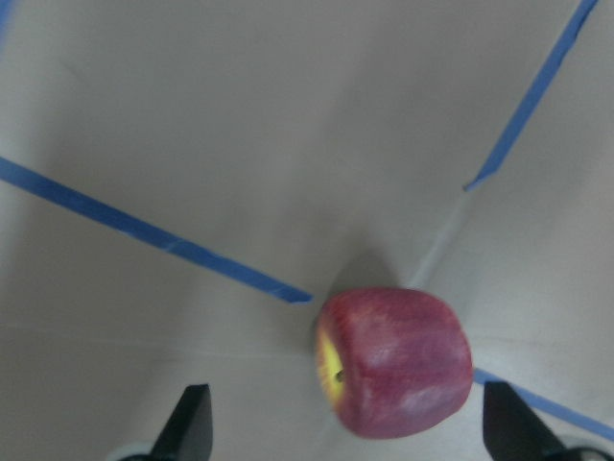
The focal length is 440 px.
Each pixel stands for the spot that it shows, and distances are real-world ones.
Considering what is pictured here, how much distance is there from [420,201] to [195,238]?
0.127m

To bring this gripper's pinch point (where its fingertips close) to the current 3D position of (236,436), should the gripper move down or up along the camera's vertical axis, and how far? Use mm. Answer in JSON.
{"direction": "down", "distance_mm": 68}

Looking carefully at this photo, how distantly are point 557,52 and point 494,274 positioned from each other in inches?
5.21

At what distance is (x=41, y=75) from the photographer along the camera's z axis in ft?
0.657

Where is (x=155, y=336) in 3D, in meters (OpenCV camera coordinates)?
(-0.085, 0.058, 0.246)

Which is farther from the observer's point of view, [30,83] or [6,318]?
[6,318]

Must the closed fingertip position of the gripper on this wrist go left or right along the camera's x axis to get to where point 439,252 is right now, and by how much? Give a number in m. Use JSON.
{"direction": "right", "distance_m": 0.066}

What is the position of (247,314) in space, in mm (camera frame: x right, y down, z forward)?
(-35, 47, 253)

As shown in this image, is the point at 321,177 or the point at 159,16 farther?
the point at 321,177

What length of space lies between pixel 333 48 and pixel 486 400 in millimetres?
172

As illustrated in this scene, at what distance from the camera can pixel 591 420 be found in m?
0.332

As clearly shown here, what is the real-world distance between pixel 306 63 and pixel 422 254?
12.7 centimetres

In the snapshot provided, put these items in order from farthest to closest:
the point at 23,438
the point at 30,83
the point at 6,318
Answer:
the point at 23,438 > the point at 6,318 > the point at 30,83

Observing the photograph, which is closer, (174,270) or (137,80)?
(137,80)

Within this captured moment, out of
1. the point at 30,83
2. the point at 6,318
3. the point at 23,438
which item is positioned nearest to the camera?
the point at 30,83

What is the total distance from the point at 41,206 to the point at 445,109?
0.213m

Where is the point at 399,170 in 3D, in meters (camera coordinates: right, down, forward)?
(0.050, -0.034, 0.248)

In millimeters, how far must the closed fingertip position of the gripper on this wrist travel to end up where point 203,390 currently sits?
50

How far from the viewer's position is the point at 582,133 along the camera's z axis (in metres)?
0.264

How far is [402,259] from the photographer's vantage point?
0.263 meters

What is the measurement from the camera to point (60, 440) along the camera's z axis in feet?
0.827

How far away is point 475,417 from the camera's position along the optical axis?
30.8cm

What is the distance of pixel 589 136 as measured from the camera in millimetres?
266

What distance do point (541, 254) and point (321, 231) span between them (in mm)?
145

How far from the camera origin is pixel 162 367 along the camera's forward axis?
0.252m

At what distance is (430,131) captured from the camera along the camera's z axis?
0.803 feet

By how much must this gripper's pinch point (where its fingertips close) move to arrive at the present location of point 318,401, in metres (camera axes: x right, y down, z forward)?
(-0.007, 0.049, 0.119)
